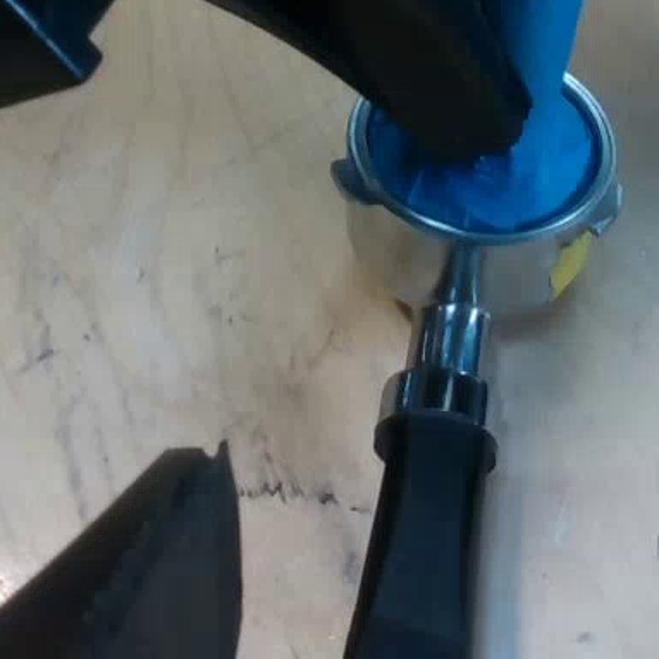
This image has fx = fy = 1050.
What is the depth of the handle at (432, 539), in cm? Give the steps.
True size ~ 2.0 cm
Endpoints: (372, 532), (476, 545)
Apparent size = sqrt((476 - 372)**2 + (545 - 532)**2) = 105 px
Depth = focal length * true size / apparent size = 1050 * 2.0 / 105 = 20.0 cm
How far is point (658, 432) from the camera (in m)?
0.232
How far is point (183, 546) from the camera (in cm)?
10.3
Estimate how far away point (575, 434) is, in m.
0.234
